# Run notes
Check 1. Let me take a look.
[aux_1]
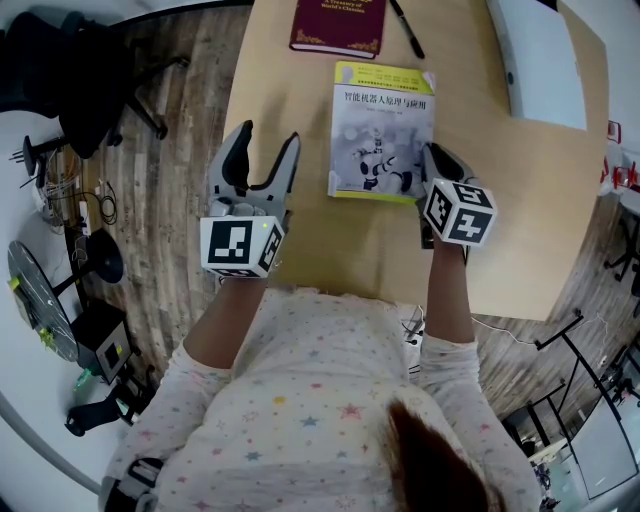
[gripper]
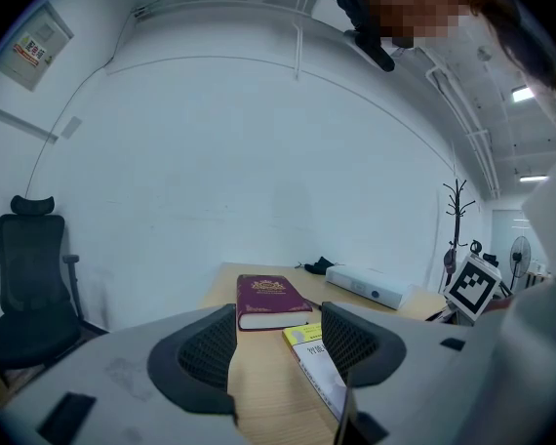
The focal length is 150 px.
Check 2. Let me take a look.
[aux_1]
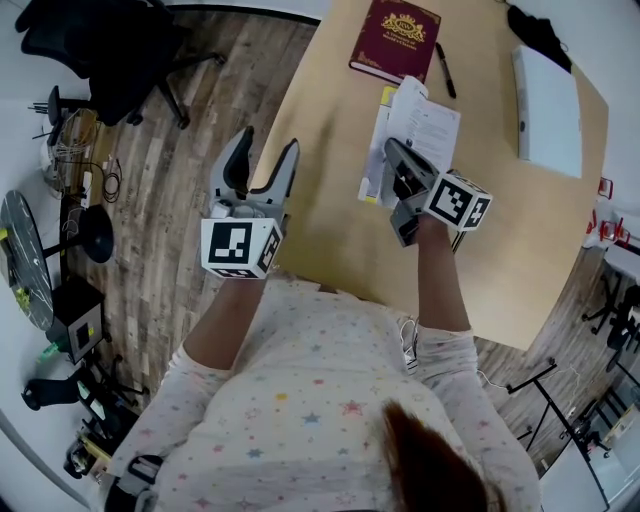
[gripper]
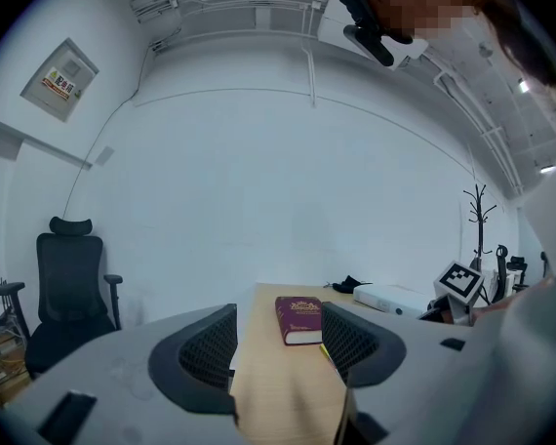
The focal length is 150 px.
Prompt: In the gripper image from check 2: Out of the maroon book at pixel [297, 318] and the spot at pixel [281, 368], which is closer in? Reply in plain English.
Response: The nearer one is the spot at pixel [281, 368].

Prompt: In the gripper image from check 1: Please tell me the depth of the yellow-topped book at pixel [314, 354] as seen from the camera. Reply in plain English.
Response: 18.4 centimetres, roughly.

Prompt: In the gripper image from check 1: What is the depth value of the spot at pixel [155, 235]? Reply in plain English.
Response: Looks like 63.7 centimetres.

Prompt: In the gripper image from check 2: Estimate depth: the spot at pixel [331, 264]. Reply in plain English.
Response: Roughly 83.1 centimetres.

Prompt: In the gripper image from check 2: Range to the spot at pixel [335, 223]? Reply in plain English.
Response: Around 85.7 centimetres.

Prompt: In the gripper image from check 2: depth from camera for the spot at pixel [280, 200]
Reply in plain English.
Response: Approximately 84.4 centimetres.

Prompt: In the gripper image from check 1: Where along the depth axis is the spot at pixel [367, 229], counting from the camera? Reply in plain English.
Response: Depth: 92.6 centimetres.

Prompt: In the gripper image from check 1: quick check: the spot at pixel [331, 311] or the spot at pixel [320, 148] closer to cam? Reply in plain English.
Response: The spot at pixel [331, 311] is nearer the lens.

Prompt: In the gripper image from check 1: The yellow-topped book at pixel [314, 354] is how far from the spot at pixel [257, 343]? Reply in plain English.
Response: My estimate is 10.4 centimetres.

